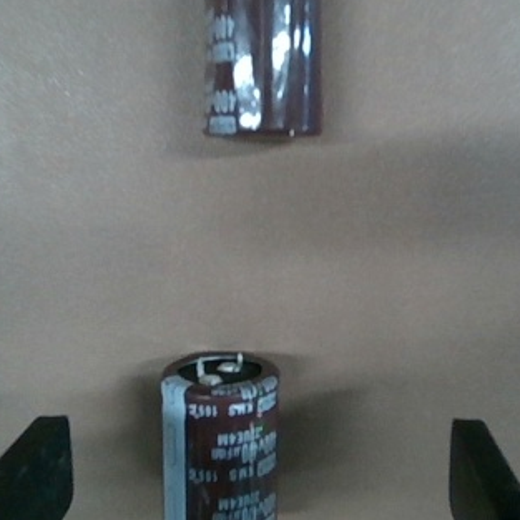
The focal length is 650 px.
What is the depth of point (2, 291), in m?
0.174
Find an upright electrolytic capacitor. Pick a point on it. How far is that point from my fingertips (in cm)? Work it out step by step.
Where the fingertips would meet: at (260, 454), depth ~ 16.4 cm
Upright electrolytic capacitor: at (221, 462), depth ~ 15.4 cm
Forward = object depth - fingertip depth = 15.4 - 16.4 = -1.0 cm
Right of the fingertips ~ -0.9 cm
Down from the fingertips ~ -0.2 cm
Total distance = sqrt(forward**2 + right**2 + down**2) = sqrt((-1.0)**2 + (-0.9)**2 + (-0.2)**2) = 1.4 cm
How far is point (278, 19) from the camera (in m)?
0.143
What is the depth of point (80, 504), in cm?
18.2
